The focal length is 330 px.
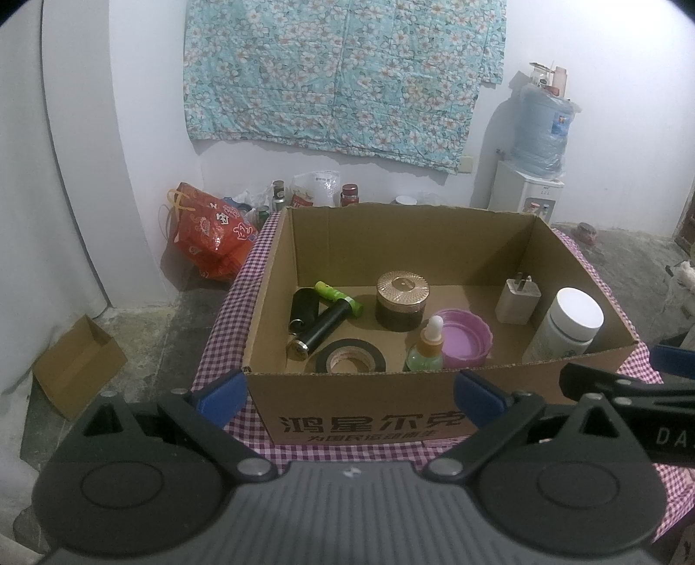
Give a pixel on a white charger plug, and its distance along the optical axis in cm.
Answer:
(516, 299), 37.6 cm

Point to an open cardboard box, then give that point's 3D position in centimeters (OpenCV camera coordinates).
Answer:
[356,399], at (0.5, 6.6, 21.8)

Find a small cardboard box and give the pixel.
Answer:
(78, 365)

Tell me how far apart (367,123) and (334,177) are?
30.4 cm

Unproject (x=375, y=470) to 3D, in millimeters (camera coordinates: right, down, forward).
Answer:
(6, 37, 65)

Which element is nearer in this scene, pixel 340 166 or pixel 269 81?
pixel 269 81

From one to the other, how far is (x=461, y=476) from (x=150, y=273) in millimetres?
1163

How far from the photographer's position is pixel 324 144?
134.9 cm

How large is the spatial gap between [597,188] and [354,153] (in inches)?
58.22

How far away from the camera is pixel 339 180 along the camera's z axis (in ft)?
4.86

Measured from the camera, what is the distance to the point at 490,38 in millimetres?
1002

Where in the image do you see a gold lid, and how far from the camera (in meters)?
(401,304), 0.367 meters

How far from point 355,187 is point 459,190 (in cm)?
54.0

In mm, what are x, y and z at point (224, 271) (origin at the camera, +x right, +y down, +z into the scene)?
(-426, -103, 1064)

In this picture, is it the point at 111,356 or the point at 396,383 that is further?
the point at 111,356

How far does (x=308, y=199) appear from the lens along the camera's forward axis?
4.842 ft

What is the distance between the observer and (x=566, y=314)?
0.26 m

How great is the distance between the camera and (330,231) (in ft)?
1.28

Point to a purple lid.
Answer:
(462, 339)

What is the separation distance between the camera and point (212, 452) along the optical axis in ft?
0.22

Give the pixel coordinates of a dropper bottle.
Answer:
(426, 347)

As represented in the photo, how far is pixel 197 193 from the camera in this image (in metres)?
1.04

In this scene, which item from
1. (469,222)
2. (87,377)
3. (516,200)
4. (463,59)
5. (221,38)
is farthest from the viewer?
(516,200)
